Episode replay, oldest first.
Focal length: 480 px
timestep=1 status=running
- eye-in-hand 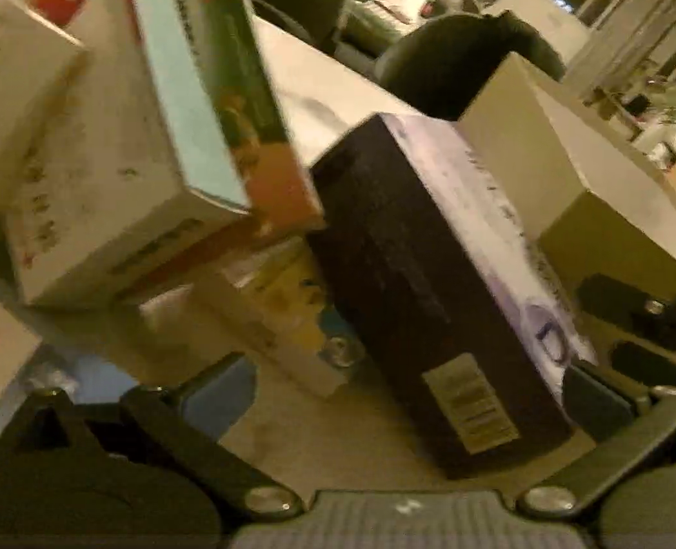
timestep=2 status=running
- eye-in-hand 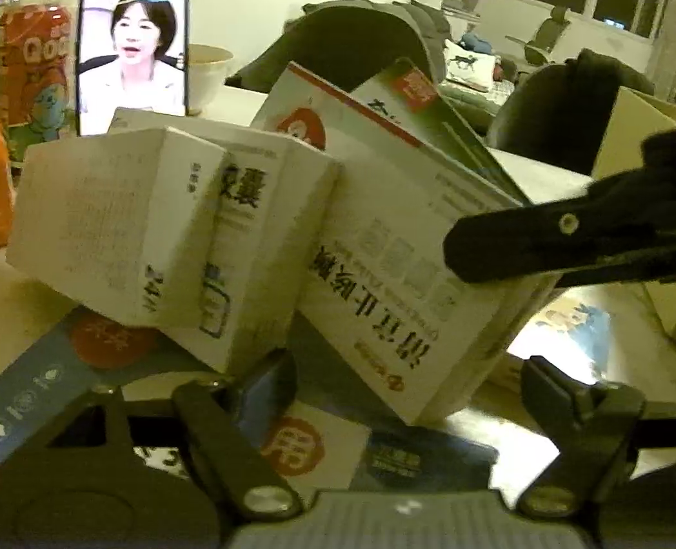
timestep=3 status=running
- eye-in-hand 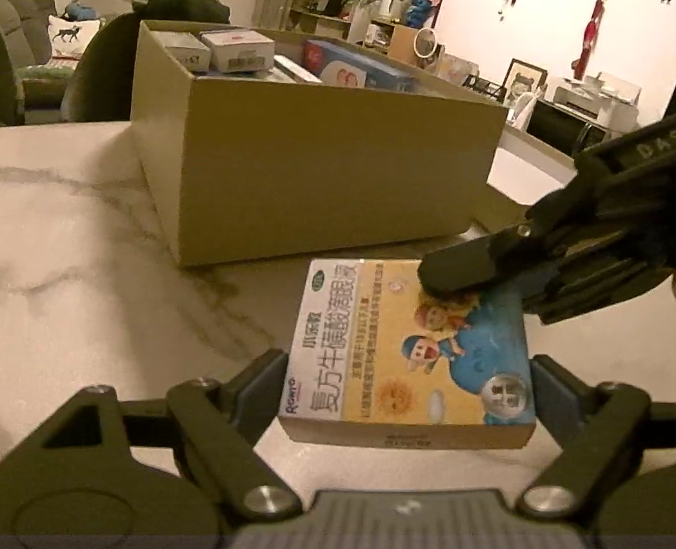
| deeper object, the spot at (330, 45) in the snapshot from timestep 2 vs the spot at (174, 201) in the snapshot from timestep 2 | the spot at (330, 45) in the snapshot from timestep 2 |
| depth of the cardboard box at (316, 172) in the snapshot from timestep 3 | 0.27m |
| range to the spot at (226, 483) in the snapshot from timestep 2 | 0.07m |
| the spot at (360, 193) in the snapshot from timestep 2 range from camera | 0.16m |
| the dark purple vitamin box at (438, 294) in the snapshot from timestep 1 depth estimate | 0.17m |
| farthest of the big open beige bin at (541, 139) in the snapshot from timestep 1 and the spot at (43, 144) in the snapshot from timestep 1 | the big open beige bin at (541, 139) in the snapshot from timestep 1 |
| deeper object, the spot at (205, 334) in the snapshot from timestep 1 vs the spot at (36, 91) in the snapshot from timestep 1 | the spot at (205, 334) in the snapshot from timestep 1 |
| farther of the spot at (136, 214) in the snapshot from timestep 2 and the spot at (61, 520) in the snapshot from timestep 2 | the spot at (136, 214) in the snapshot from timestep 2 |
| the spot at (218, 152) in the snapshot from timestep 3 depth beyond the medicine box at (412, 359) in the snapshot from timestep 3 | 0.09m |
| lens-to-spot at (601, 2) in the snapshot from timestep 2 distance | 3.40m |
